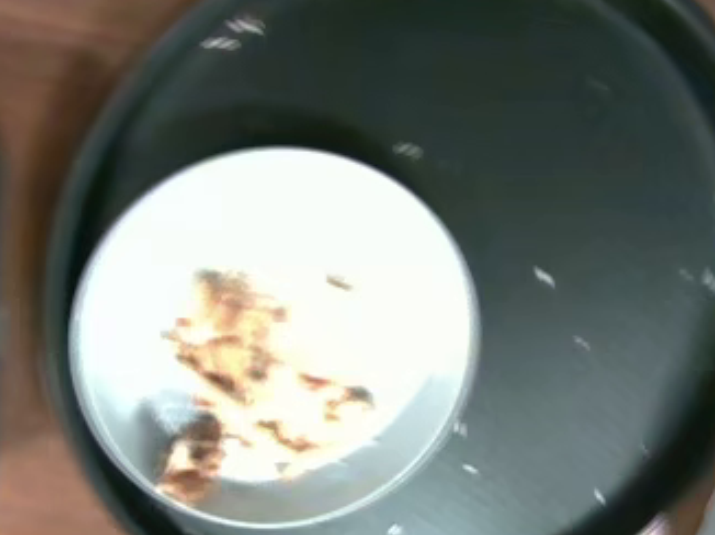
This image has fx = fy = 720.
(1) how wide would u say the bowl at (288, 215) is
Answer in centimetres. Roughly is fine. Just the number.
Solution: 19
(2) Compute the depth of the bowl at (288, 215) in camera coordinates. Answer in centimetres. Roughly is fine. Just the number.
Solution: 33
